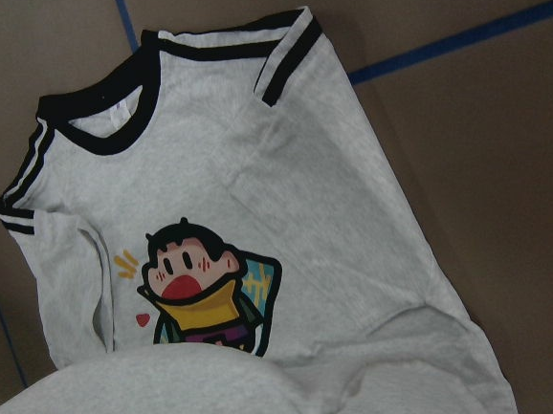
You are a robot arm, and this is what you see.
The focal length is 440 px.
### Please compute the straight-line distance between the surface at <452, 329> and the surface at <446, 119>. Report lengths in mm. Answer in a sentence.
Going straight from the surface at <452, 329> to the surface at <446, 119> covers 161 mm.

### Find the distance between the surface at <311, 56> and the camera. Report lengths in mm. Answer in a sentence.
The camera's distance to the surface at <311, 56> comes out to 341 mm.

### How much is the distance from the surface at <398, 213> to the surface at <174, 156>, in mm? Answer in a sentence.
The vector from the surface at <398, 213> to the surface at <174, 156> has a length of 218 mm.

### Tell me the distance between the camera and the surface at <398, 213>. Report lengths in mm. Answer in a sentence.
By my estimate, the surface at <398, 213> is 343 mm from the camera.

### How far off is the surface at <232, 107> from whoever took this picture, in mm? Answer in a sentence.
The depth of the surface at <232, 107> is 388 mm.

### I'd like to know which is nearer the camera: the surface at <174, 156> or the surface at <446, 119>. Answer in a sentence.
Between the surface at <174, 156> and the surface at <446, 119>, the lens is nearest to the surface at <446, 119>.

### Estimate depth: the surface at <452, 329>. Report lengths in mm. Answer in a sentence.
In this image, the depth of the surface at <452, 329> is roughly 345 mm.

